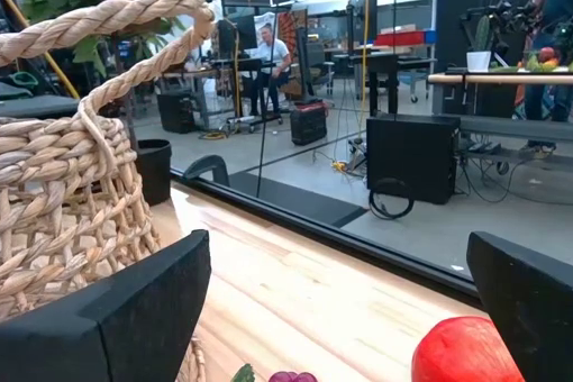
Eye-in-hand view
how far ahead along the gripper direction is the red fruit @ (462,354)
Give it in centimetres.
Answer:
7.5 cm
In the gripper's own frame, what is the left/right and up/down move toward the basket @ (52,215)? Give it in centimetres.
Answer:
15.1 cm left / 3.0 cm down
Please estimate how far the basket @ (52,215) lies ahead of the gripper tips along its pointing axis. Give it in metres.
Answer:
0.080 m
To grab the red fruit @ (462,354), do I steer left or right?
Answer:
Right
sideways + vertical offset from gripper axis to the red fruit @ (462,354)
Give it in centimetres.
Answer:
8.2 cm right / 12.2 cm down
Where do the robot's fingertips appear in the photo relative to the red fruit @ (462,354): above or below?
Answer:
Above
